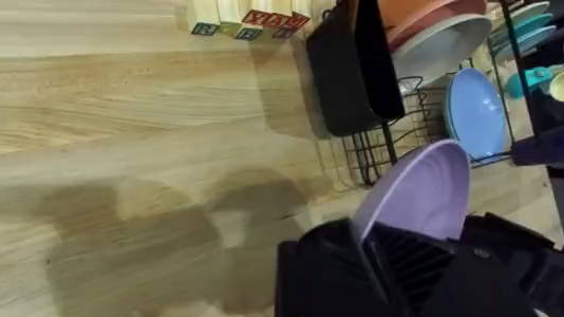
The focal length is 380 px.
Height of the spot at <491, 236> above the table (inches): 8.7
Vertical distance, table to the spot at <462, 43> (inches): 4.2
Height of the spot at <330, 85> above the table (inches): 2.6
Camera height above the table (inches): 16.8
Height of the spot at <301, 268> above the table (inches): 12.8
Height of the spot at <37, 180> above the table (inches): 0.0
